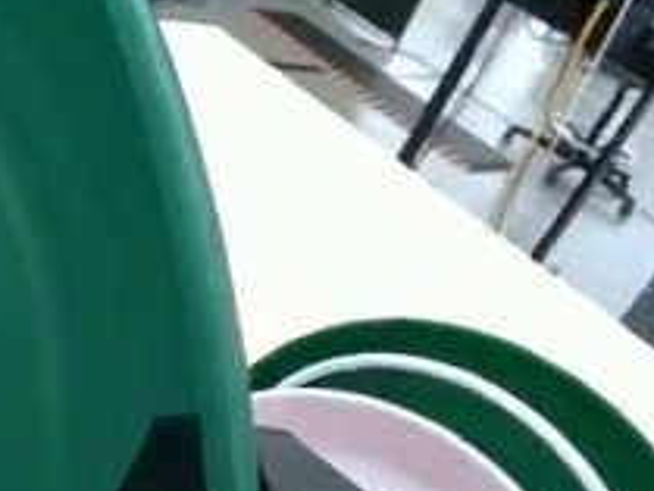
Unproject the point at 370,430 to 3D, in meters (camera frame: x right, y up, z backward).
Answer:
(0.015, -0.072, -0.396)

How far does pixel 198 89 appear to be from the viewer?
1.25 m

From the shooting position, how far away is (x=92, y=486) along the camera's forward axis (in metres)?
0.12

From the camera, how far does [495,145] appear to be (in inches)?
140.15

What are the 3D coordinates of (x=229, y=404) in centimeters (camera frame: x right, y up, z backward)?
(-0.8, -1.4, -8.5)

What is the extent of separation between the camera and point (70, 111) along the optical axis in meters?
0.11

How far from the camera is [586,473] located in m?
0.40

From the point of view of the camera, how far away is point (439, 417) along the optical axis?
417 millimetres

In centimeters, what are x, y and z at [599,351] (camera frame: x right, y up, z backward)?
(28.8, -11.8, -116.4)

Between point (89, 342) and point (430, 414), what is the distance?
0.31 metres

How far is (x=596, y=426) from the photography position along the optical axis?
16.33 inches

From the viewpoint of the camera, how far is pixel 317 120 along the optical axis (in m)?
1.36

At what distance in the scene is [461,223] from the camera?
4.282 feet
